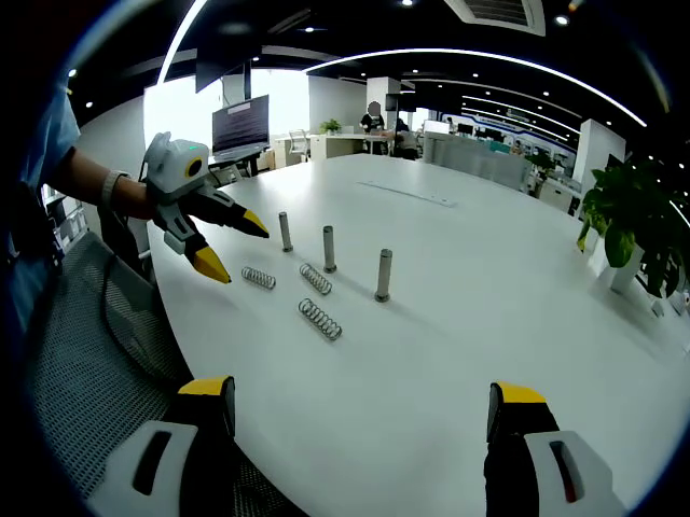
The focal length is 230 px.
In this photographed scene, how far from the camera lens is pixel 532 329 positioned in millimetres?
205

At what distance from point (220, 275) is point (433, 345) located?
0.23 meters

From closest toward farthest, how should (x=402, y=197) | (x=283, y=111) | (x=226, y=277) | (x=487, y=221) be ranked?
1. (x=226, y=277)
2. (x=487, y=221)
3. (x=402, y=197)
4. (x=283, y=111)

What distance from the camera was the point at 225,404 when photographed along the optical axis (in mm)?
72

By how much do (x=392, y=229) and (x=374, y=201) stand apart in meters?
0.15

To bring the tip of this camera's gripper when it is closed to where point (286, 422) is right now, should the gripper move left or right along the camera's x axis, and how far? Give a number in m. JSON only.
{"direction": "left", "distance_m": 0.056}

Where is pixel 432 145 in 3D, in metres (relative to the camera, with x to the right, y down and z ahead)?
(0.638, -1.073, 1.603)

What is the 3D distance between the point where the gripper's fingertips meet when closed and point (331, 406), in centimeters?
5.2

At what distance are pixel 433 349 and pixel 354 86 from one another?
614.9cm

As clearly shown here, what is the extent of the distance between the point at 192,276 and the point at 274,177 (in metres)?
0.60

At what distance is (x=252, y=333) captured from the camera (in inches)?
8.06

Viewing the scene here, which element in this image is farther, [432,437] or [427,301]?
[427,301]

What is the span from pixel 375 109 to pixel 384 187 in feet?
14.45

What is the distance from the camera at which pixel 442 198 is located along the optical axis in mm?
553

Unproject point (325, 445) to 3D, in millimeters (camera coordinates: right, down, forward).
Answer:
(-22, 119, 127)

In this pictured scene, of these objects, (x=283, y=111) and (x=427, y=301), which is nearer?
(x=427, y=301)

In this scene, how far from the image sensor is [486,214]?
48.5cm

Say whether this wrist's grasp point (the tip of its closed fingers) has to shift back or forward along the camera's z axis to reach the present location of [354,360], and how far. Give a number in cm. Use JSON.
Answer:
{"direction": "forward", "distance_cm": 6.2}

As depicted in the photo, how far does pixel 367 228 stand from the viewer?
388mm

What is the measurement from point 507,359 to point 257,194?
662 millimetres

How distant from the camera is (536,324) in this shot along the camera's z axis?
20.9 cm

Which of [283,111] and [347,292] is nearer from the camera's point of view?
[347,292]

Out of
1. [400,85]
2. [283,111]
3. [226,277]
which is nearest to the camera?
[226,277]

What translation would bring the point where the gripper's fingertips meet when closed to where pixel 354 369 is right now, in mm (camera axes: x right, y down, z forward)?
(-5, 17, 54)

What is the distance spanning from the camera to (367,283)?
0.888 ft

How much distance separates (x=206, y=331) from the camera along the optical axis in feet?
0.66

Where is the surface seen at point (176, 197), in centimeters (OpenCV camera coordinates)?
(-21.1, -9.1, 19.6)
